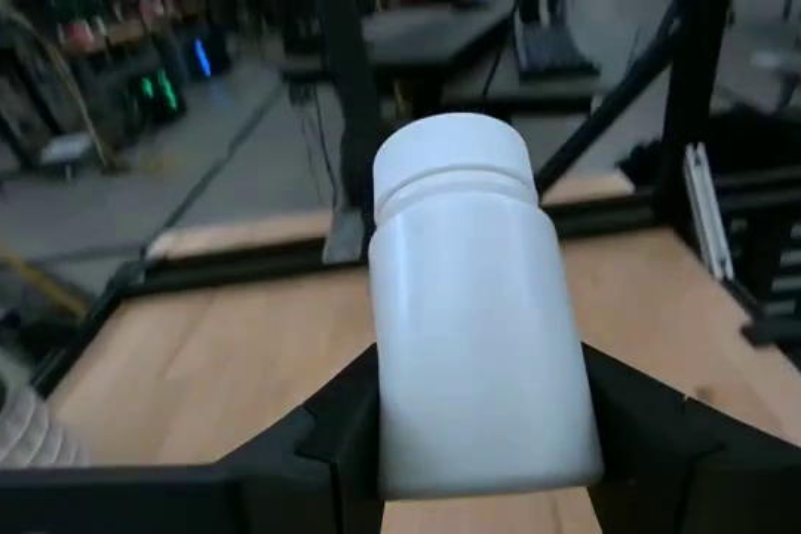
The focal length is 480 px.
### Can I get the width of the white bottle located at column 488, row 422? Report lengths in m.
around 0.034 meters

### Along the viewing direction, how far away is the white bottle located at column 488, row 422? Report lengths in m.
around 0.070 meters

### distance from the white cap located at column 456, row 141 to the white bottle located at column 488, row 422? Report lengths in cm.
around 5.1 centimeters

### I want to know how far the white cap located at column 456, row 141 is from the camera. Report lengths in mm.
around 91 millimeters

